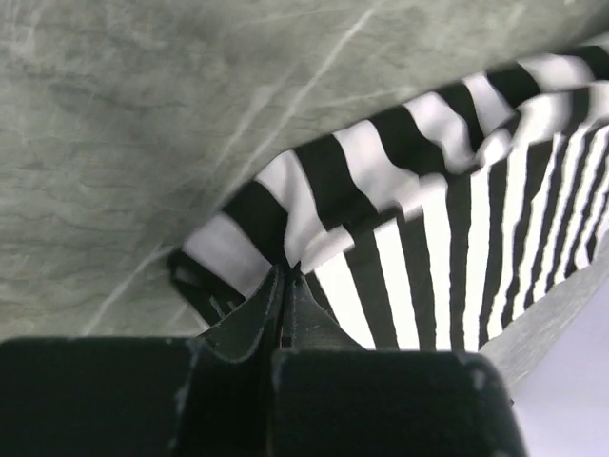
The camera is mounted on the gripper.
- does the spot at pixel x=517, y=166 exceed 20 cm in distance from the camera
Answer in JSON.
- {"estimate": true}
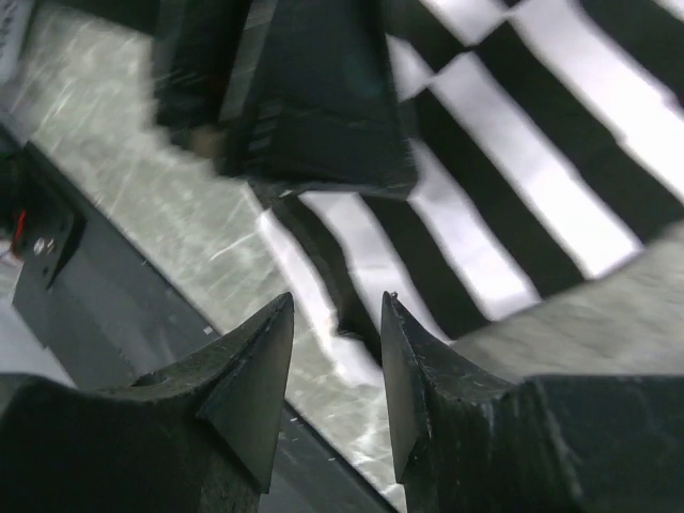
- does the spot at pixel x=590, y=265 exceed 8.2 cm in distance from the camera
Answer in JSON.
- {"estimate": true}
